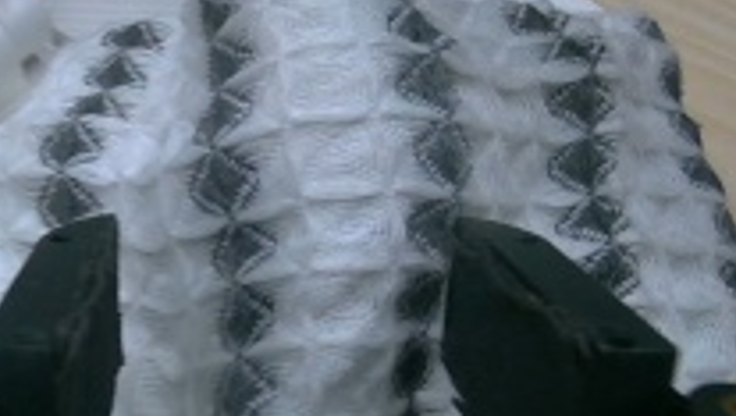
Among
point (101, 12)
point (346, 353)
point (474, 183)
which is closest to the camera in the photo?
point (346, 353)

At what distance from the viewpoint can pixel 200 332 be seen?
9.5cm

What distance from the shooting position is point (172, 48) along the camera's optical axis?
0.13 meters

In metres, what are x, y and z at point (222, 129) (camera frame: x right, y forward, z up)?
(-0.019, 0.098, 0.010)

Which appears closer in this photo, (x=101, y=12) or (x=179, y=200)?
(x=179, y=200)

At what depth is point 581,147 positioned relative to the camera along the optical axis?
0.13 metres

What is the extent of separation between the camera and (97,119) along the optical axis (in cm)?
12.5

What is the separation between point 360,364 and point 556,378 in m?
0.02

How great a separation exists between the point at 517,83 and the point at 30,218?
79mm

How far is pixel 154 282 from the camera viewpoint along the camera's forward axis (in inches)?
4.08

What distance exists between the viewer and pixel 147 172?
11.5 centimetres

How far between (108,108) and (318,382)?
64 mm

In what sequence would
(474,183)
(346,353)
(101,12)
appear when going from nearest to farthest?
(346,353) → (474,183) → (101,12)

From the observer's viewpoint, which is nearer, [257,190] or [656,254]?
[257,190]

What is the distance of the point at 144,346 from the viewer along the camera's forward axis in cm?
10.2

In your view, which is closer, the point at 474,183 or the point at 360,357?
the point at 360,357

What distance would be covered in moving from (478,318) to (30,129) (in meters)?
0.08

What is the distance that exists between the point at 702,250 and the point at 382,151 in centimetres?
6.0

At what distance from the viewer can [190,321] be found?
0.10 metres

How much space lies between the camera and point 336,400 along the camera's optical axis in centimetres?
9.0

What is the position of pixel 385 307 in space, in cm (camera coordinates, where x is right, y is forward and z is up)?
(0.2, 9.3, -1.2)

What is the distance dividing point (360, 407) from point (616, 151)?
0.213 ft

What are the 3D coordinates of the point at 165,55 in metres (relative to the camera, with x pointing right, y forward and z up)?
(-0.036, 0.133, 0.027)
